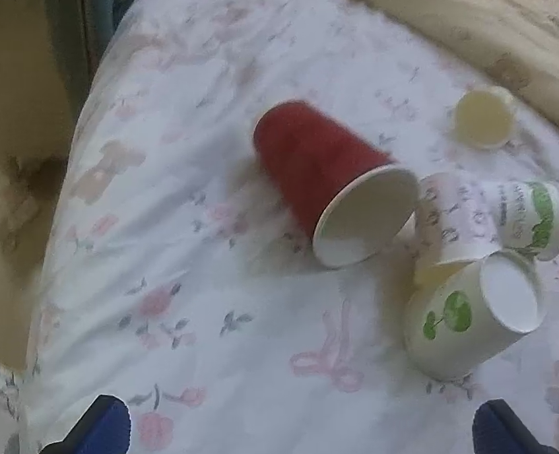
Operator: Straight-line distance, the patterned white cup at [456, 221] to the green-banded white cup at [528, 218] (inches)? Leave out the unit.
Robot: 3.5
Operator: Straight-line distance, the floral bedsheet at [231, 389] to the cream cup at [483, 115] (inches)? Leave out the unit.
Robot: 15.4
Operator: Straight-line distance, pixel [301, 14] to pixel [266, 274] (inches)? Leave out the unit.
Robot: 17.6
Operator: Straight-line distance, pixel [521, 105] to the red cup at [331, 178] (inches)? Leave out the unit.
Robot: 16.6
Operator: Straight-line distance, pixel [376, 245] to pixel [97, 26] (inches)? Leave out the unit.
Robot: 17.1
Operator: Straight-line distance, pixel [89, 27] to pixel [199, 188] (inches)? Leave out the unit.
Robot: 12.1
